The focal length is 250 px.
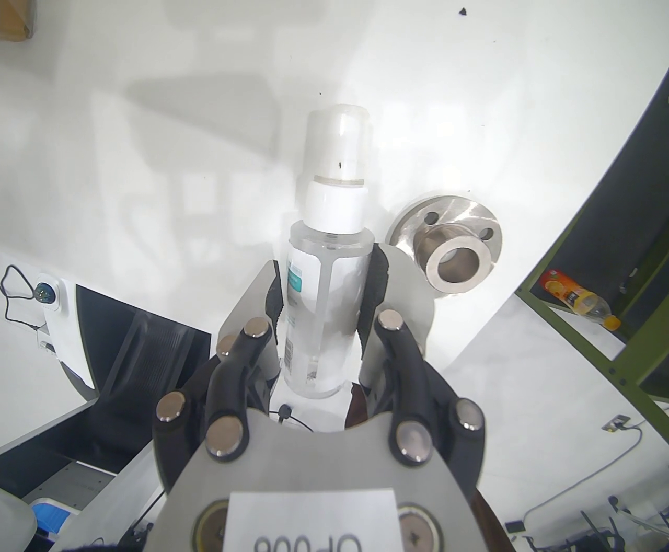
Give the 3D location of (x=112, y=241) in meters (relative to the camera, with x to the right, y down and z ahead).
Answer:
(-0.130, -0.017, 0.153)

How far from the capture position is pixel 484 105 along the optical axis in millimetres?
104

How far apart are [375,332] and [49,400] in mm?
2043

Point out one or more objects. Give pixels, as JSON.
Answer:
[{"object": "clear white-collared spray bottle", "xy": [335, 208]}]

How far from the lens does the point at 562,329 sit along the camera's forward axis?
20.16 inches

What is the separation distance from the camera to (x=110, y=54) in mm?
109

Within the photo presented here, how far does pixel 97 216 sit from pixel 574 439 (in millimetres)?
1996

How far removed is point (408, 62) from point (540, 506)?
2.574 m

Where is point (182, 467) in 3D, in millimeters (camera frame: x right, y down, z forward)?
(-33, 48, 58)

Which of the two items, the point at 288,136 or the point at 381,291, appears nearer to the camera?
the point at 381,291

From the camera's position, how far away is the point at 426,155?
0.381 ft

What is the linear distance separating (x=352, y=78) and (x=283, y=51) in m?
0.032

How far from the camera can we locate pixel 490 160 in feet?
0.372

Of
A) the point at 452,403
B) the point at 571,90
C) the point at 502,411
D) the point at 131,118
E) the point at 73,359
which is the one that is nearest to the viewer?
the point at 452,403

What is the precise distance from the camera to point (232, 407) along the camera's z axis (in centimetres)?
6.3

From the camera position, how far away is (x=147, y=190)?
137 mm

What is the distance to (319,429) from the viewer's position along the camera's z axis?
3.872ft

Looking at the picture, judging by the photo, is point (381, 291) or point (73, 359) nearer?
point (381, 291)
